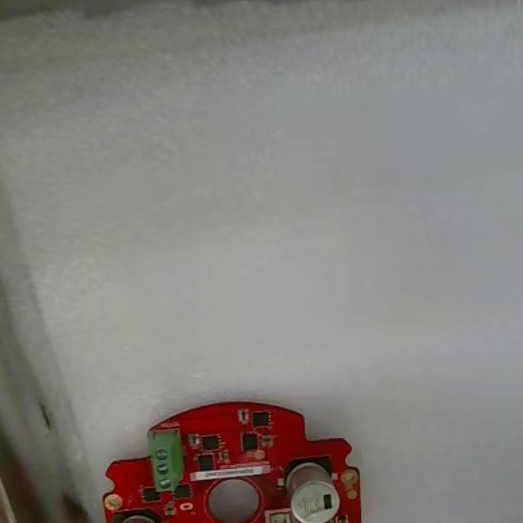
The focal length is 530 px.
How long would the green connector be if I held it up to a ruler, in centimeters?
2.0 centimeters
